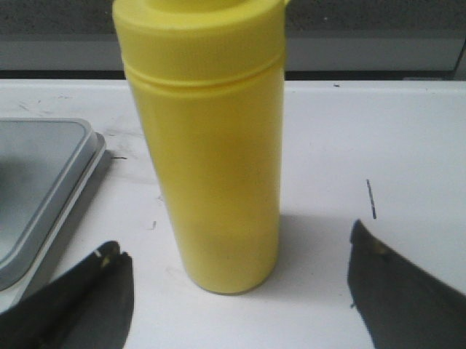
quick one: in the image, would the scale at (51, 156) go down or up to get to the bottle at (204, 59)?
up

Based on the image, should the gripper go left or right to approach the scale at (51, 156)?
left

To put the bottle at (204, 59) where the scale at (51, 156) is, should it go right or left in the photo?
left

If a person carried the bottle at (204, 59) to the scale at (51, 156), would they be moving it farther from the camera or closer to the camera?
farther

